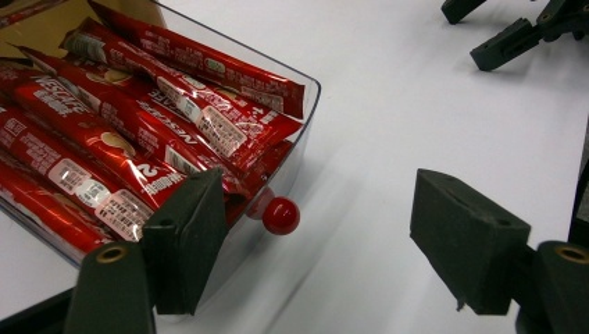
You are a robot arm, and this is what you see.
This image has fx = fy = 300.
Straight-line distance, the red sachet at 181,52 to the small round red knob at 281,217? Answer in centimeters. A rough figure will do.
11 cm
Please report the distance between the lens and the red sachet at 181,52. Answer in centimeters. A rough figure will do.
17 cm
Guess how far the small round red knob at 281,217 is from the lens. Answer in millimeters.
132 mm
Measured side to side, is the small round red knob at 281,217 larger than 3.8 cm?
no
